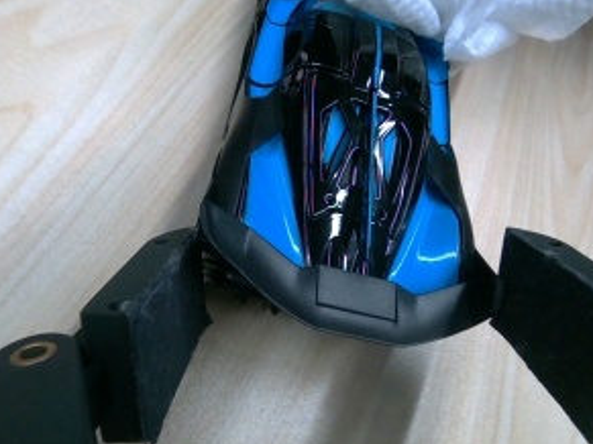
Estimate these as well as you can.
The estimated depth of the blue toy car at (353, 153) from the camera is 10.4 centimetres.
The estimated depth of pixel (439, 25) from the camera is 13.1 centimetres.
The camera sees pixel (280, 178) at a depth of 10.0 centimetres.
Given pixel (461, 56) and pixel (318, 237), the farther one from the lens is pixel (461, 56).
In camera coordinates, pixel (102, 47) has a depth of 13.7 centimetres.
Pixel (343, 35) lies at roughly 11.7 centimetres from the camera.
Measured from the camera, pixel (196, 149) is 13.0 centimetres away.
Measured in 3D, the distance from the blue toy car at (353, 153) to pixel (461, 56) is 6.1 centimetres.
